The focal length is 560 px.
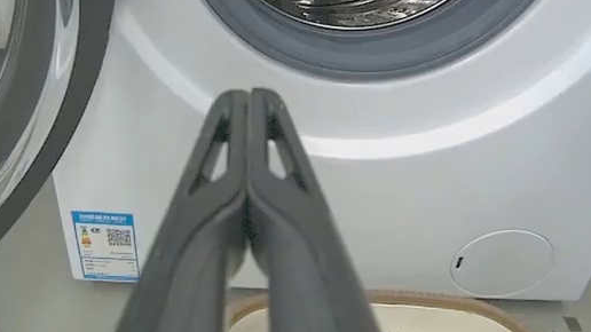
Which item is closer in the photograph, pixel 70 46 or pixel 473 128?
pixel 70 46

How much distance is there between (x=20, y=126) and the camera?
31.7cm

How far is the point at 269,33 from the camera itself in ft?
1.653

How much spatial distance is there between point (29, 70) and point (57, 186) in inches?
11.42

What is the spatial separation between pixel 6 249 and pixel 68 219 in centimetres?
19.1

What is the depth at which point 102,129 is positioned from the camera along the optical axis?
0.538 m

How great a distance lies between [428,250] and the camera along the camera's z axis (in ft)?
2.133

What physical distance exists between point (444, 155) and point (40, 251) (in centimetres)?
52.5

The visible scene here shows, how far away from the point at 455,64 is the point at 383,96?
0.073 meters

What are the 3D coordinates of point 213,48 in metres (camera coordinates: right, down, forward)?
(-0.076, -0.108, 0.508)

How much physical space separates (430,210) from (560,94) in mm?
175

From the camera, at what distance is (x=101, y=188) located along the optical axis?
58.5cm

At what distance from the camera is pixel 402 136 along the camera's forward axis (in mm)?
565

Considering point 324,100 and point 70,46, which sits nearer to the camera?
point 70,46

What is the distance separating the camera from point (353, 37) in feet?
1.738

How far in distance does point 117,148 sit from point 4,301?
27.8cm

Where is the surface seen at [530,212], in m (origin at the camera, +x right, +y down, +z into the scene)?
(0.245, 0.047, 0.615)

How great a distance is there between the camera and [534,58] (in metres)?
0.516

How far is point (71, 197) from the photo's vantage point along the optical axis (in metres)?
0.591

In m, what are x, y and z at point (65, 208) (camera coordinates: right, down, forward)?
(-0.246, 0.046, 0.603)
